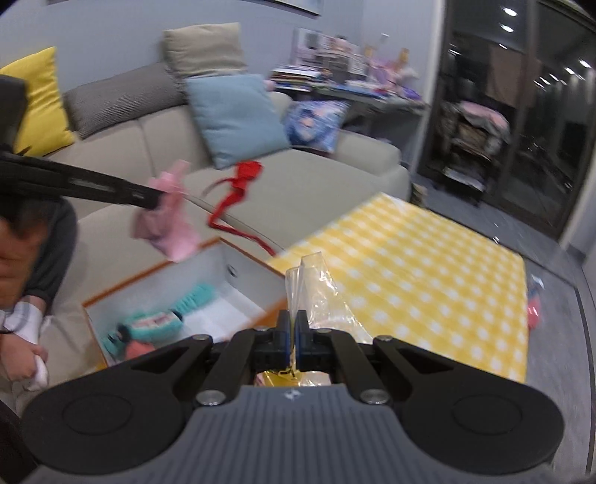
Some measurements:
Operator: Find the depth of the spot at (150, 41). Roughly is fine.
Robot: Around 33 inches.
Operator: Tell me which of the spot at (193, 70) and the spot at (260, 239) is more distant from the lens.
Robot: The farther one is the spot at (193, 70).
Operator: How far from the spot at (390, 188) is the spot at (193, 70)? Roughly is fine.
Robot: 42 inches
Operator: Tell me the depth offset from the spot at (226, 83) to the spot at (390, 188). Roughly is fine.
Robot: Around 7 inches, I think.
